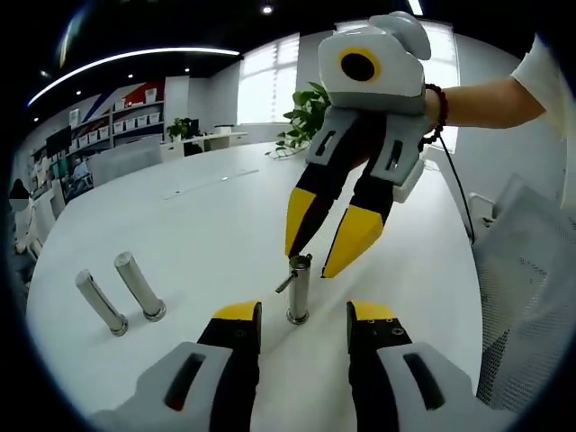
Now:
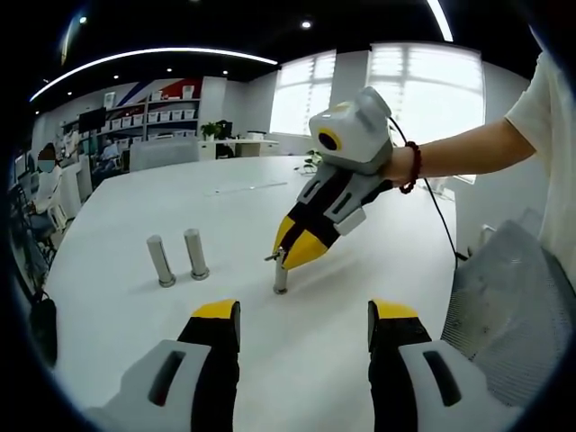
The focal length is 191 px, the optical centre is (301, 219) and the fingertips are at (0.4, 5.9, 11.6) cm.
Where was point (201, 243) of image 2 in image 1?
[140, 271]
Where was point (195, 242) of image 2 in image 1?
[131, 272]
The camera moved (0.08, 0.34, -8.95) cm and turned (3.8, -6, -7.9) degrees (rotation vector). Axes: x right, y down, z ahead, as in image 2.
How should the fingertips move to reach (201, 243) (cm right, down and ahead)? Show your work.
In image 1: (140, 271)
Lens distortion: too large to triangulate
Depth by eye ≈ 21.0 cm
Right of the camera ≈ -12.2 cm
Down from the camera ≈ 2.8 cm
From the fingertips = (right, down, depth) - fingertips = (-12.2, 2.8, 21.0) - (0.4, 5.9, 11.6) = (-12.6, -3.1, 9.4) cm
Between the fingers? no
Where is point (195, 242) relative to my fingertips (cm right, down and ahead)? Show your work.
In image 1: (131, 272)
Lens distortion: too large to triangulate
Depth by eye ≈ 19.7 cm
Right of the camera ≈ -12.2 cm
Down from the camera ≈ 2.6 cm
From the fingertips = (right, down, depth) - fingertips = (-12.2, 2.6, 19.7) - (0.4, 5.9, 11.6) = (-12.6, -3.3, 8.1) cm
Between the fingers? no
